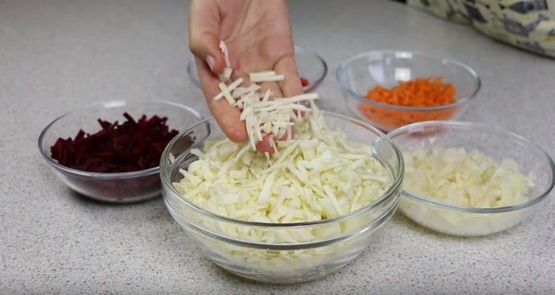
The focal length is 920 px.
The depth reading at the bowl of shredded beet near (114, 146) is 856 mm.
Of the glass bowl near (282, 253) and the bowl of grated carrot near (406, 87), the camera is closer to the glass bowl.
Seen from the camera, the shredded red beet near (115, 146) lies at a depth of 855 mm.
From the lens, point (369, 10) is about 1363 mm away.
